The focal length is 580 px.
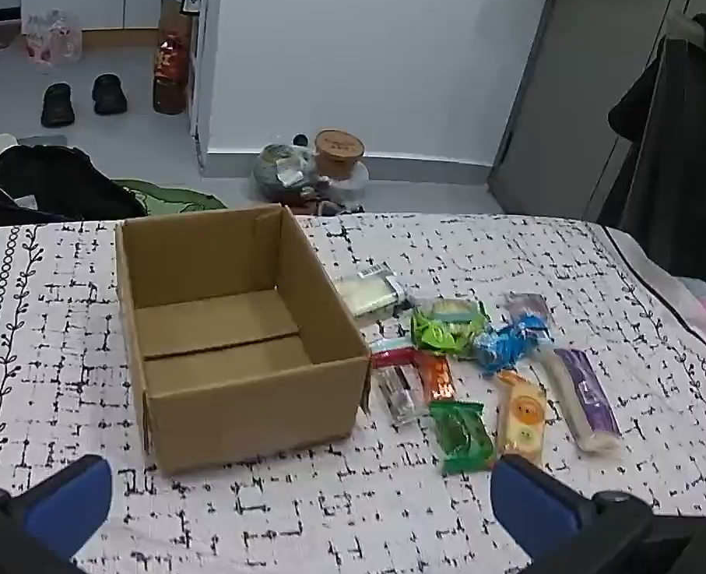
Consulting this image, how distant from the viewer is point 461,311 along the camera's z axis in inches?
22.25

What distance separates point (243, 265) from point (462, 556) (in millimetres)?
322

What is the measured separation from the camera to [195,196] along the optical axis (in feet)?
4.885

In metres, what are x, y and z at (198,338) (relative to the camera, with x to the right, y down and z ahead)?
(-0.136, 0.045, 0.499)

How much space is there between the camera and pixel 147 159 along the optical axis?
1.593 m

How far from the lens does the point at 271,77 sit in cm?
146.9

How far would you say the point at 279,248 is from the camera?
0.536 m

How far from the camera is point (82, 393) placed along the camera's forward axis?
0.429 metres

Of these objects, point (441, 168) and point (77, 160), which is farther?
point (441, 168)

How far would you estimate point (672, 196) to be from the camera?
2.141ft

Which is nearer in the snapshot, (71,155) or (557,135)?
(71,155)

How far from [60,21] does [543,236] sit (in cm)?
220.3

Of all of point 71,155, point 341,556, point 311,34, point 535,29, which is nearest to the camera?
point 341,556

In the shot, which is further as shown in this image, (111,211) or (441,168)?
(441,168)

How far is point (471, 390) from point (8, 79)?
2245mm

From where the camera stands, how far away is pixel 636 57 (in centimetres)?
121.2

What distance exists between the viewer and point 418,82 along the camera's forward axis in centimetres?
158.6

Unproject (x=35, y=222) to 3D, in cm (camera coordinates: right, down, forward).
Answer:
(-60.5, -13.2, 98.9)

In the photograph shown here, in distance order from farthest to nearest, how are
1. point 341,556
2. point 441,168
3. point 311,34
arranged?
point 441,168, point 311,34, point 341,556

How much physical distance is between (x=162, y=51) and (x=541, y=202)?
127.3 centimetres

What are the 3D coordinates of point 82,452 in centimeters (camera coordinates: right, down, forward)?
(-20.2, 12.3, 38.8)

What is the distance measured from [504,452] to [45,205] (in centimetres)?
97.4

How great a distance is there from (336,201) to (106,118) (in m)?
0.872
